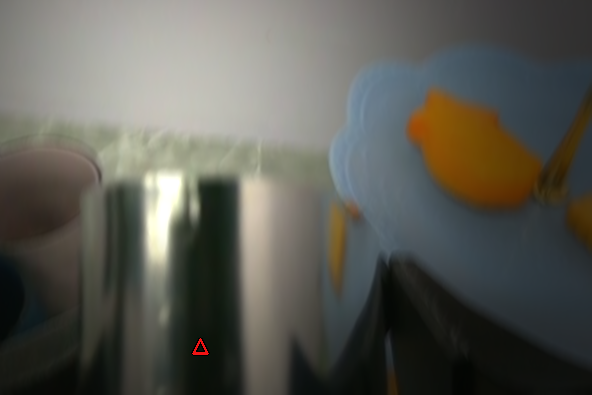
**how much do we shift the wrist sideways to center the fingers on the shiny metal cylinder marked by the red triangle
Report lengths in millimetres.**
left: 9 mm

